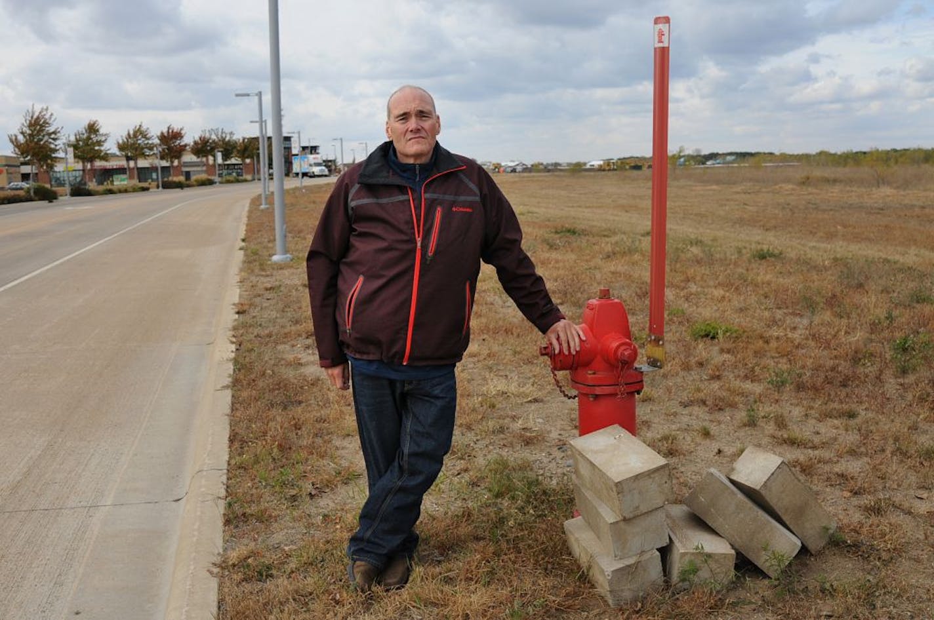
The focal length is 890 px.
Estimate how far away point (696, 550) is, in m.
3.479
